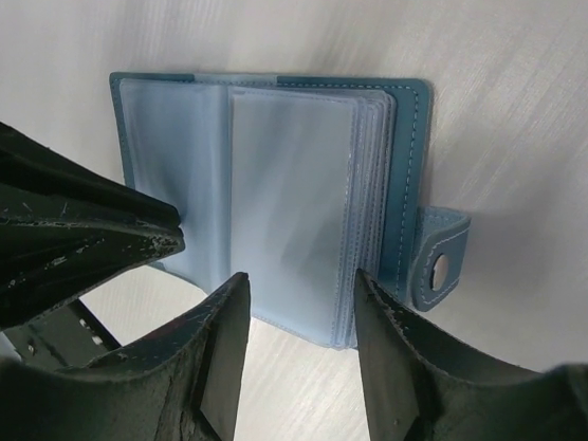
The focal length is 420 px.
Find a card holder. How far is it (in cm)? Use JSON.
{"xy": [290, 173], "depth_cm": 15.3}
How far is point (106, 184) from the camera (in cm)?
17.4
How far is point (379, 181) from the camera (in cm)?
13.9
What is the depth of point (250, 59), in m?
0.163
